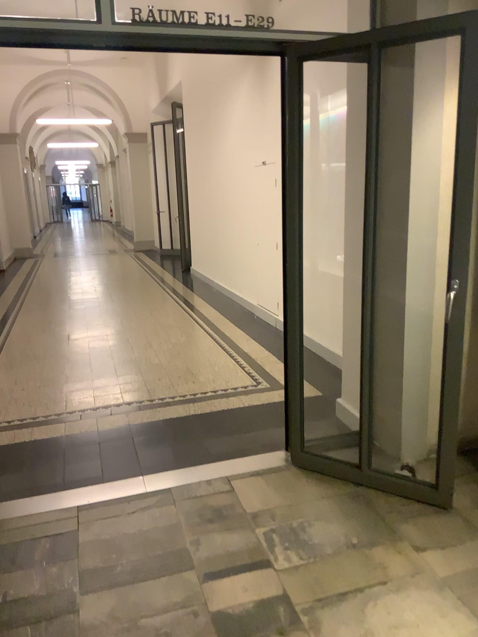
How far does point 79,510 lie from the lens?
2.53 metres

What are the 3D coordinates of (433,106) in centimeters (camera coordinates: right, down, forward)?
(90, -94, 244)

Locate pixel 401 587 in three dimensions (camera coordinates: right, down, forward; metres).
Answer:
(0.61, 1.04, 1.99)

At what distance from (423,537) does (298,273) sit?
4.50 feet

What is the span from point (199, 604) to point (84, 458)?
1334mm

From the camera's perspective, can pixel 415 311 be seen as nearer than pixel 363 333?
No

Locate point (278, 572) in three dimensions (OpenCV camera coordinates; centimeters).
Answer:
(16, 103, 209)

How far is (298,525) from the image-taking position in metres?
2.38

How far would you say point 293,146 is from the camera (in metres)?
2.54

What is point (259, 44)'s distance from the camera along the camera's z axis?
246 cm

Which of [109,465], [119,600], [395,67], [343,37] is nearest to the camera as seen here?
[119,600]

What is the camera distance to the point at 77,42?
2.26 meters

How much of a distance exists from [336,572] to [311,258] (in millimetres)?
2933

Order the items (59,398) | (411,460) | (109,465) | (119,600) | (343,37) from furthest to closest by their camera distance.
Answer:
1. (59,398)
2. (109,465)
3. (411,460)
4. (343,37)
5. (119,600)

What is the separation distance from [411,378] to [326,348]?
1847 mm

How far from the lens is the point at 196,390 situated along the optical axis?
159 inches

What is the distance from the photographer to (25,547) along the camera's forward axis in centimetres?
229

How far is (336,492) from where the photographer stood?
2.63 meters

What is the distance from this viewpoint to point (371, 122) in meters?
2.31

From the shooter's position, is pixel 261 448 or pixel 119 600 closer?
pixel 119 600

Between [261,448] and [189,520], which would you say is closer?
[189,520]

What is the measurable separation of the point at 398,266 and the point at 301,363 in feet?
2.47

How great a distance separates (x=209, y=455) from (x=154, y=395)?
107 cm
